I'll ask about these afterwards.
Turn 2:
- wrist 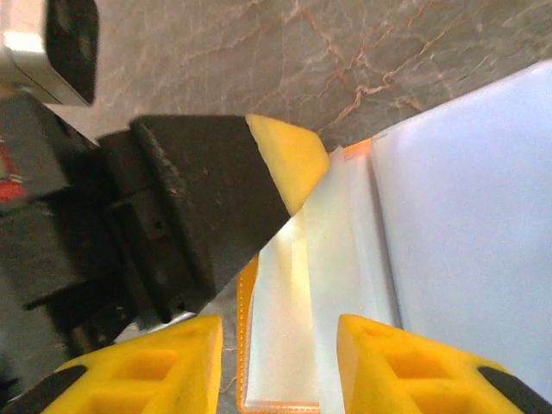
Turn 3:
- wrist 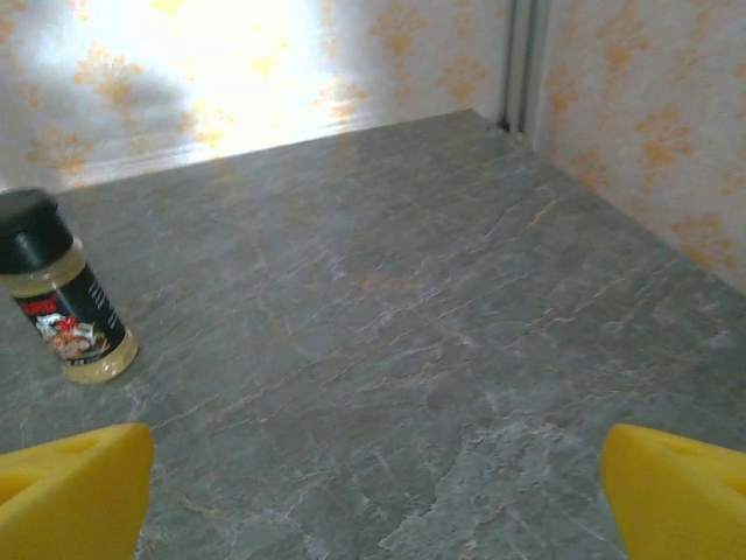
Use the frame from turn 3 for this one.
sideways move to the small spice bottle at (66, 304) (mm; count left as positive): +156
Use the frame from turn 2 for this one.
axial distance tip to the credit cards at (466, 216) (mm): 21
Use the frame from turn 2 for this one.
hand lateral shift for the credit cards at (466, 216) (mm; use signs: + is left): -56
